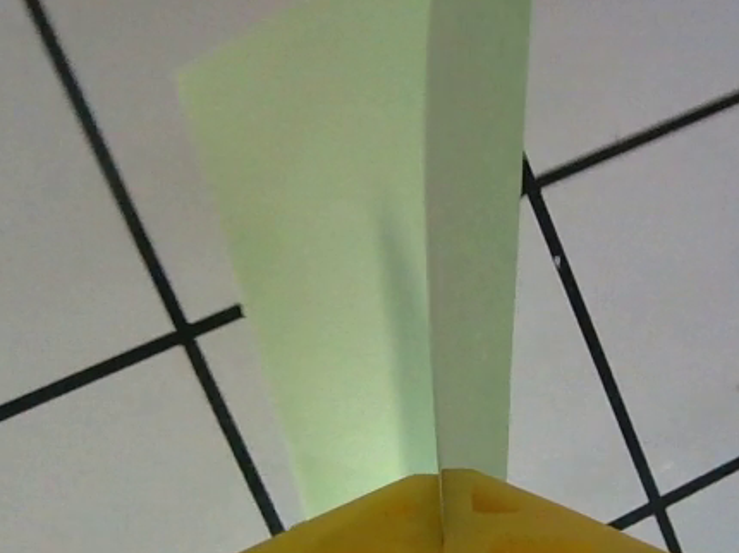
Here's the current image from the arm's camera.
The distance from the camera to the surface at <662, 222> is 0.187 metres.
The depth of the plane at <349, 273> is 0.177 metres.
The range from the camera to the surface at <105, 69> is 0.173 metres.
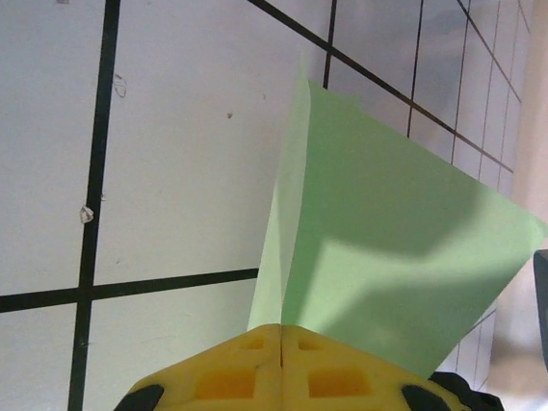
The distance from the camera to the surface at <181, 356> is 0.126 metres.
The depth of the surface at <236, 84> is 0.133 metres.
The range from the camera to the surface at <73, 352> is 0.099 metres.
